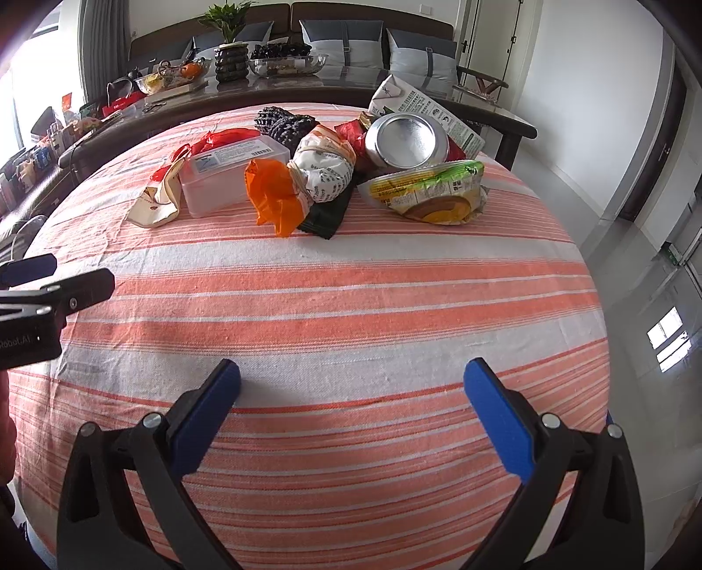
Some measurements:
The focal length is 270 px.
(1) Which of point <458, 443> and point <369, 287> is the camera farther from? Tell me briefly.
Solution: Checking point <458, 443> against point <369, 287>, the farther from the camera turns out to be point <369, 287>.
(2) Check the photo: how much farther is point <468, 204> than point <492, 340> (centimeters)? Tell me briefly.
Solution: Depth-wise, point <468, 204> exceeds point <492, 340> by 4.0 cm.
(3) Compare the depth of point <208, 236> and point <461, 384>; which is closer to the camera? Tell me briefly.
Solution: Of point <208, 236> and point <461, 384>, nearest the camera position is point <461, 384>.
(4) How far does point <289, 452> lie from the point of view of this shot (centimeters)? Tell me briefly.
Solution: The depth of point <289, 452> is 9.4 cm.
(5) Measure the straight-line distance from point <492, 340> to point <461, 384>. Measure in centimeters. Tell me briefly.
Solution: From point <492, 340> to point <461, 384> it is 3.6 cm.
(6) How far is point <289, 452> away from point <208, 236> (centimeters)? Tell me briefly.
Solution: A string stretched from point <289, 452> to point <208, 236> would measure 14.8 cm.
